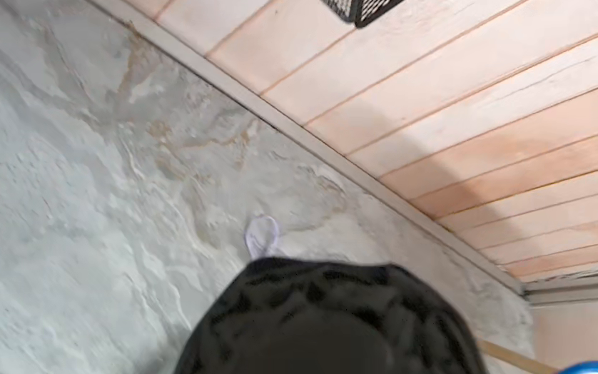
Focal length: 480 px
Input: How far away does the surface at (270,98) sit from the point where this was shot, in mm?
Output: 556 mm
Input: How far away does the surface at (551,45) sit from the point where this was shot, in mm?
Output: 423 mm
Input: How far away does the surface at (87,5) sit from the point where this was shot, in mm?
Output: 426 mm
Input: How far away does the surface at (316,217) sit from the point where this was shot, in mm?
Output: 553 mm
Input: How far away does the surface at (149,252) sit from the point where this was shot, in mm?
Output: 423 mm
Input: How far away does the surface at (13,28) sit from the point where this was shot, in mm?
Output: 384 mm
